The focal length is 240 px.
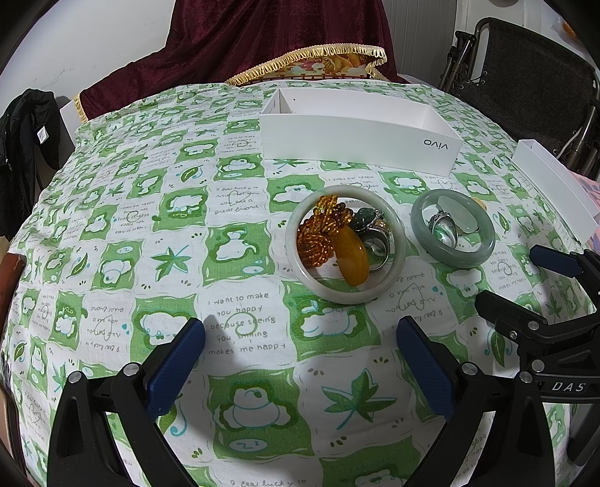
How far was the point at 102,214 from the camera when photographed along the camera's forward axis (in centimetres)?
16.5

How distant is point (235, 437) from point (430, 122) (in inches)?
12.81

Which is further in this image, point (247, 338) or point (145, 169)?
point (145, 169)

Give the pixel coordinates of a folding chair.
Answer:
(530, 90)

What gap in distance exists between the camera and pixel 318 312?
117 millimetres

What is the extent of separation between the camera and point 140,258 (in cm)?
13.6

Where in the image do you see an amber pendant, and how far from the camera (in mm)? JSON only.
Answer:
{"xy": [351, 257], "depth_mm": 118}

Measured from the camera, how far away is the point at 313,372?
9.6 centimetres

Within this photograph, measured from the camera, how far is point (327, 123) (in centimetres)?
17.3

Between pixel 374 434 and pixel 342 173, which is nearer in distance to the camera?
pixel 374 434

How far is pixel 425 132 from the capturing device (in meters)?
0.167

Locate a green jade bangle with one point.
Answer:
[451, 257]

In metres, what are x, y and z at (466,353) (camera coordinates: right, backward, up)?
(0.092, -0.094, -0.059)

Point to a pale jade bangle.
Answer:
(340,294)

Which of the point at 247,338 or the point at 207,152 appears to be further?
the point at 207,152

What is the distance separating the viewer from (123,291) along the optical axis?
11.9 centimetres

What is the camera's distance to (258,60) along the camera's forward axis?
376mm

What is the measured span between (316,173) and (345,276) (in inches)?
4.11

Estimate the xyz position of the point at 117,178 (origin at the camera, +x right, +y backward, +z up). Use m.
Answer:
(-0.212, -0.204, 0.078)

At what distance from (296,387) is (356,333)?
4.0 cm

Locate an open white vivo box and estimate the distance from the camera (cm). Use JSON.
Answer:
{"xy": [358, 141], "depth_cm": 18.3}

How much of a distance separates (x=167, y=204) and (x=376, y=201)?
15.8 cm
